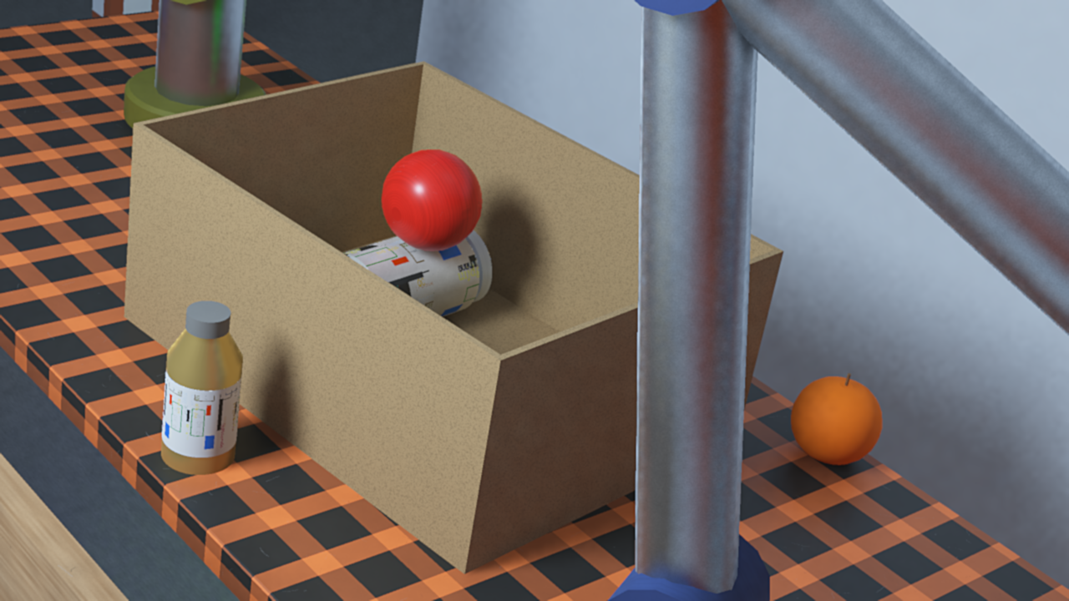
sensor-to-point at <505, 251> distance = 1.5 m
the bottle near <202, 393> range from camera = 1.2 m
estimated depth of the point at <607, 436> = 1.3 m
sensor-to-point at <805, 99> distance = 1.8 m
z offset the point at <352, 243> from the point at <574, 360> = 0.4 m
distance the point at <607, 436> to the bottle near <202, 393> = 0.3 m
3D distance between the point at <805, 99> and the point at <596, 458> = 0.7 m
